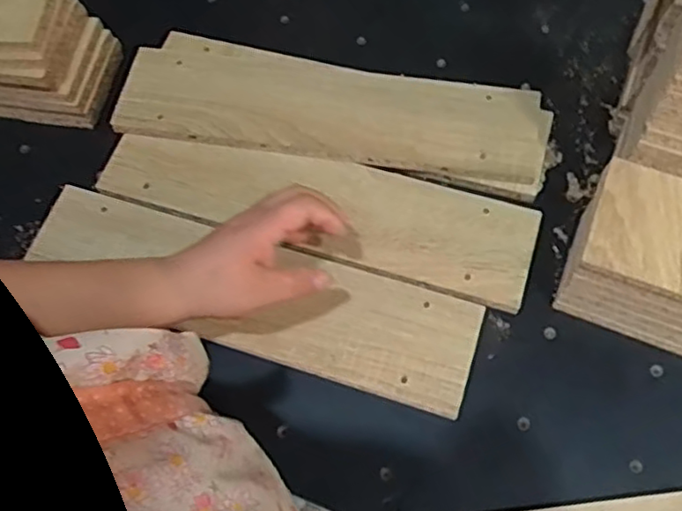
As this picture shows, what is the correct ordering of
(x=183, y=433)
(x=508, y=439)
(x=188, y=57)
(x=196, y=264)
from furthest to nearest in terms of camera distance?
(x=188, y=57) > (x=508, y=439) > (x=196, y=264) > (x=183, y=433)

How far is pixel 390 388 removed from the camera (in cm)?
50.5

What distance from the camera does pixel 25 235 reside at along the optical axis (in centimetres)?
59.3

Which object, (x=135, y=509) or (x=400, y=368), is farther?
(x=400, y=368)

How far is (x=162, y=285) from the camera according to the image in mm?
446

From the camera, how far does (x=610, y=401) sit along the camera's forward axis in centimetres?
50.4

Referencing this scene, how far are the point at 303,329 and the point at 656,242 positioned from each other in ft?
0.871

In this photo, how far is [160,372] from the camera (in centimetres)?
32.8

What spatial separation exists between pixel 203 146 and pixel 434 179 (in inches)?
8.33

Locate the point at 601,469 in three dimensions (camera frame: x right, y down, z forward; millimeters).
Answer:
(188, 155, 479)

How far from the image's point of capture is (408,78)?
61.9cm

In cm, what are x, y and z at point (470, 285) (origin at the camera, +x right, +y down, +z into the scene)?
(10.5, 2.5, 53.5)

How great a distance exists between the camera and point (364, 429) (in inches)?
19.68

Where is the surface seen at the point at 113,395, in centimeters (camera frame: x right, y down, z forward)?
(-10.8, 6.6, 31.3)

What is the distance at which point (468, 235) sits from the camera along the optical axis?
1.820 feet

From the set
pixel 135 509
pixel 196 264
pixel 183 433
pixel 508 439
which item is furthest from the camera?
pixel 508 439

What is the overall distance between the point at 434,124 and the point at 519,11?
0.602 feet

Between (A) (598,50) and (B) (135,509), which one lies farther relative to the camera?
(A) (598,50)

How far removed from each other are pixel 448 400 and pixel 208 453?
22.2cm

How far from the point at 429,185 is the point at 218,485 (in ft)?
1.114

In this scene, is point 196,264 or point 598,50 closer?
point 196,264

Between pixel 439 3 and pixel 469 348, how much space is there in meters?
0.374

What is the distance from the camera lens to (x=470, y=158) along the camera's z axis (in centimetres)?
57.3
